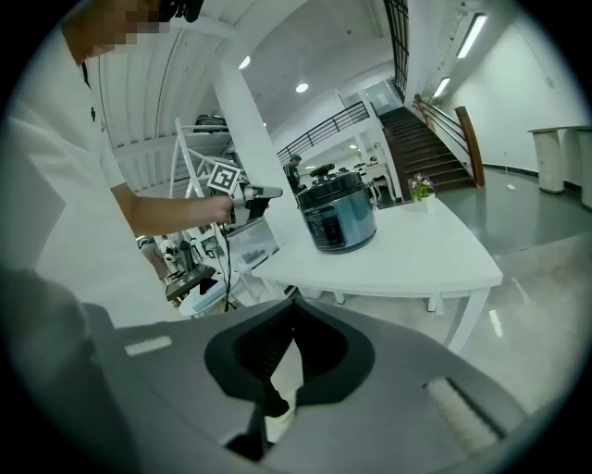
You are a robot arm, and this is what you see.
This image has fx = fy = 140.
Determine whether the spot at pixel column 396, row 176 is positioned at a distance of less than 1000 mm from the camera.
No.
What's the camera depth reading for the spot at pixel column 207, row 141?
1081 mm.
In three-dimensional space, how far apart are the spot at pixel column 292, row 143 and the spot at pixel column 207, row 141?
6567 mm.
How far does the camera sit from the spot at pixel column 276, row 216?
1199 mm.
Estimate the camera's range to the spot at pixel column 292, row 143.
6505 mm.
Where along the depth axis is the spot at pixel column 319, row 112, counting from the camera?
5181 mm.
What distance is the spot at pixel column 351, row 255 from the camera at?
429 mm.
